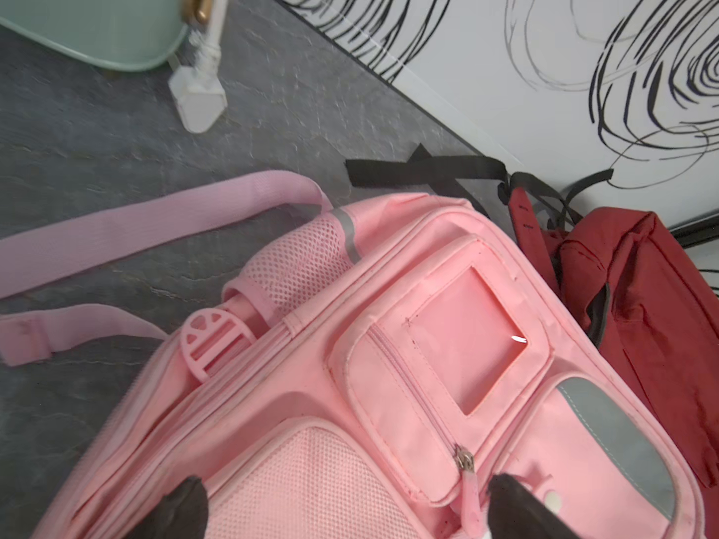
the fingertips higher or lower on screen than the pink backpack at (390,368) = lower
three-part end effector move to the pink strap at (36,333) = 0.151 meters to the left, then 0.002 meters up, then 0.075 meters forward
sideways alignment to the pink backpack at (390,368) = 0.026 meters to the right
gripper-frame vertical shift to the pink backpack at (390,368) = 0.034 meters down
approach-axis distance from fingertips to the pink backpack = 0.096 meters
